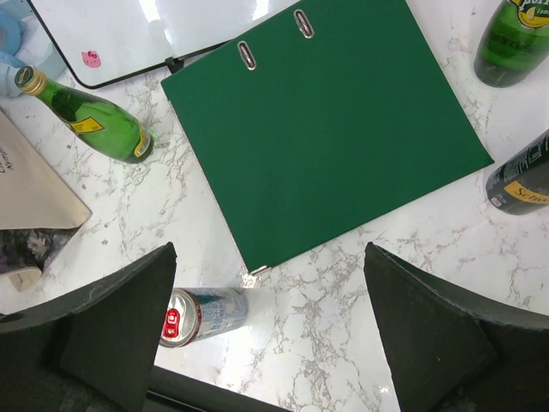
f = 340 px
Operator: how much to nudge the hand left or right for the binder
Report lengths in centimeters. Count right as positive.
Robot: +6.4
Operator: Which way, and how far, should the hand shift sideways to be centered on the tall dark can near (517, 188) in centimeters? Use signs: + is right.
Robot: +22.9
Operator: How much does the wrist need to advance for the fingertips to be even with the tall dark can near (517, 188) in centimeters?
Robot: 12.9
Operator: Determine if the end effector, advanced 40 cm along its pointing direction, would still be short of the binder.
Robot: No
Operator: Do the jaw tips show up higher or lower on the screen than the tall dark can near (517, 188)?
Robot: Lower
